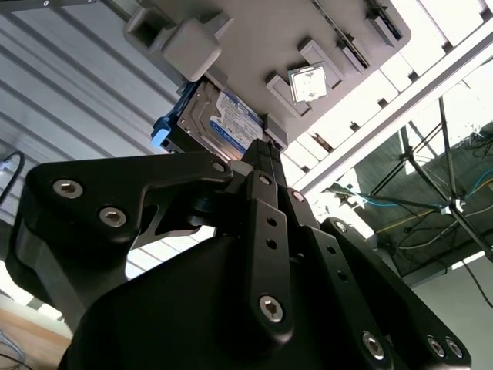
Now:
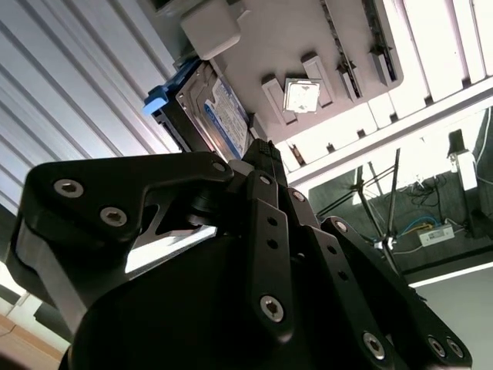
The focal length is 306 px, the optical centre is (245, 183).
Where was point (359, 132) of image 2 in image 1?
[380, 102]
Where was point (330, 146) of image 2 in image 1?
[353, 125]
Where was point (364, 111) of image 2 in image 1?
[379, 79]
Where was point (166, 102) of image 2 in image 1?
[168, 131]
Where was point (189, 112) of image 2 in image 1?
[194, 134]
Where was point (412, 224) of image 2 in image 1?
[481, 179]
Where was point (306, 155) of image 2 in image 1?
[331, 140]
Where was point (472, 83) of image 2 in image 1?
[491, 13]
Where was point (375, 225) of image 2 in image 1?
[437, 190]
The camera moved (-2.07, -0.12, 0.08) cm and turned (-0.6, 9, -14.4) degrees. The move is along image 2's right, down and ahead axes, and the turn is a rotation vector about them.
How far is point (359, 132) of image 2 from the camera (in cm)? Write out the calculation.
Same point in image 1: (380, 102)
Lens distortion: small
With the camera's turn undone = (380, 102) rotated by (0.6, -9, 14.4) degrees = (342, 132)
Parallax in x = 342 - 359 = -17 px
Pixels from centre = 342 - 245 = 97 px
Depth = (focal length · move right - pixels from centre · move ahead) / parallax = (306 · (-2.07) - 97 · 0.08) / (-17) = (-633.42 - 7.76) / (-17) = -641.18 / (-17) = 37.7 cm
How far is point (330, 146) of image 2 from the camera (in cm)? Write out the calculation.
Same point in image 1: (353, 125)
Lens distortion: small
With the camera's turn undone = (353, 125) rotated by (0.6, -9, 14.4) degrees = (313, 146)
Parallax in x = 313 - 330 = -17 px
Pixels from centre = 313 - 245 = 68 px
Depth = (focal length · move right - pixels from centre · move ahead) / parallax = (306 · (-2.07) - 68 · 0.08) / (-17) = (-633.42 - 5.44) / (-17) = -638.86 / (-17) = 37.6 cm
